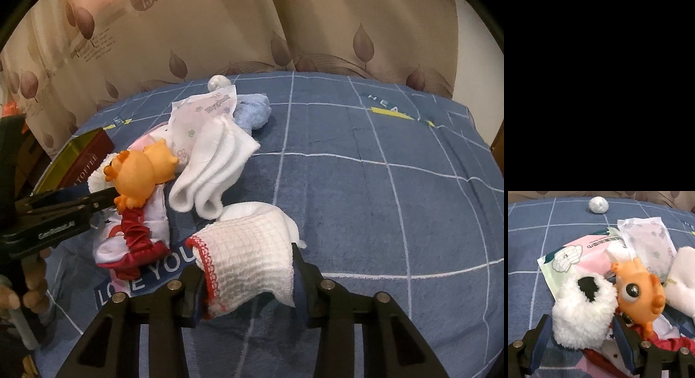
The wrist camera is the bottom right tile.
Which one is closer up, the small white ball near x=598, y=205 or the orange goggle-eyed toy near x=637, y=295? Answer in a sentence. Between the small white ball near x=598, y=205 and the orange goggle-eyed toy near x=637, y=295, the one more in the foreground is the orange goggle-eyed toy.
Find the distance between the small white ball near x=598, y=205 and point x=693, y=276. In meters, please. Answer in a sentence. The straight-line distance between the small white ball near x=598, y=205 and point x=693, y=276 is 0.242 m.
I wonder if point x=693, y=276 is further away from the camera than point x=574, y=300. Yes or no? Yes.
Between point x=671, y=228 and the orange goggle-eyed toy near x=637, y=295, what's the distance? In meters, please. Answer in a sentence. The straight-line distance between point x=671, y=228 and the orange goggle-eyed toy near x=637, y=295 is 0.298 m.
